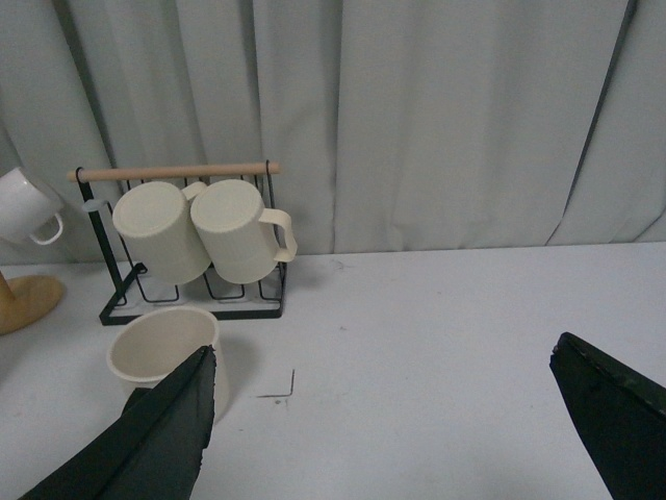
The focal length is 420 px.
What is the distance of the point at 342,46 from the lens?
44.9 centimetres

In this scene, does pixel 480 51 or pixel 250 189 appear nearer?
pixel 250 189

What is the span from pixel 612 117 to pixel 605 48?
0.086 m

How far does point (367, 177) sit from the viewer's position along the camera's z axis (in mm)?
548

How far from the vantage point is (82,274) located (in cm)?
60.9

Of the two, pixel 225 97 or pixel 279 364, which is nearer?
pixel 279 364

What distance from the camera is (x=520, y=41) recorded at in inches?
18.20

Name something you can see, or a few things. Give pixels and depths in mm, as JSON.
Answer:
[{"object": "cup", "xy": [161, 349], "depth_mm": 405}]

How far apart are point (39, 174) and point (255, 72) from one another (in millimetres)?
311

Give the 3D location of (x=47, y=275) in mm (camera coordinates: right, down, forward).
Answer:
(-410, 29, 588)

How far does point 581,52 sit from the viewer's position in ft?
1.543

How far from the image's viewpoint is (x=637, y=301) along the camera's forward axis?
20.66 inches

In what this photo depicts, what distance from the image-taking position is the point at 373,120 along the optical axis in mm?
499

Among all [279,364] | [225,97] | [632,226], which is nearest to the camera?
[279,364]

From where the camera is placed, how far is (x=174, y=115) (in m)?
0.494

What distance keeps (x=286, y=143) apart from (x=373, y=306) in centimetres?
23.3

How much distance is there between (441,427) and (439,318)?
0.515 ft

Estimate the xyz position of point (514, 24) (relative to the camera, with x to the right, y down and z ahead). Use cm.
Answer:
(20.0, -25.4, 45.3)
